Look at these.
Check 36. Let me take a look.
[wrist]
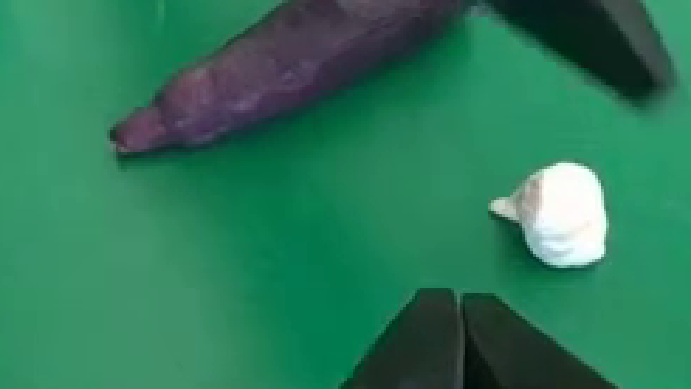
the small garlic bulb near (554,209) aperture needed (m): 0.038
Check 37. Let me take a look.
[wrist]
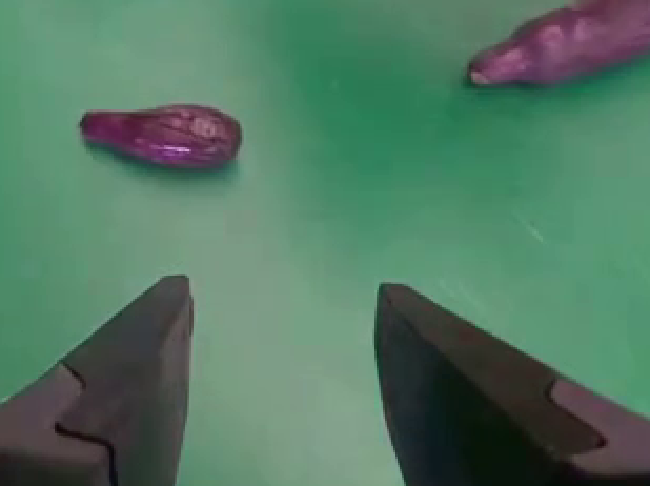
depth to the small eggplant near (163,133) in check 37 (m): 0.249
